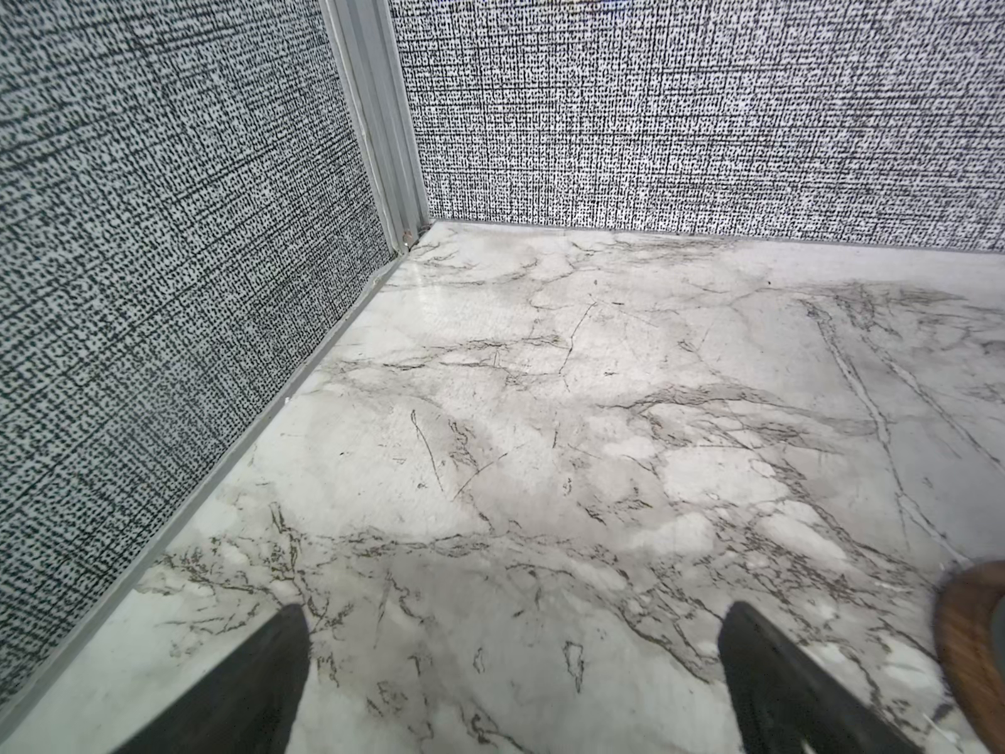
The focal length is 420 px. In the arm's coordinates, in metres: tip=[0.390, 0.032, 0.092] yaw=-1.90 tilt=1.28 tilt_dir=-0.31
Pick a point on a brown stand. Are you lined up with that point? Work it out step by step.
Brown stand: pixel (960, 639)
Where the gripper would land if lowered straight down: (523, 722)
Error right in the image ≈ 0.166 m
Error up in the image ≈ 0.019 m
Image right, in the arm's axes = (cos(yaw), sin(yaw)) = (cos(-1.90), sin(-1.90)) = (-0.323, -0.946)
Image up, in the arm's axes = (-sin(yaw), cos(yaw)) = (0.946, -0.323)
Move = error right · image right + error up · image up = 0.166 · (-0.323, -0.946) + 0.019 · (0.946, -0.323) = (-0.036, -0.163) m
Goal = tip + move = (0.390, 0.032) + (-0.036, -0.163) = (0.354, -0.131) m
Length of the move = √((-0.036)² + (-0.163)²) = 0.167 m
Lined up (within 0.02 m)? 0.167 ≥ 0.02, so no
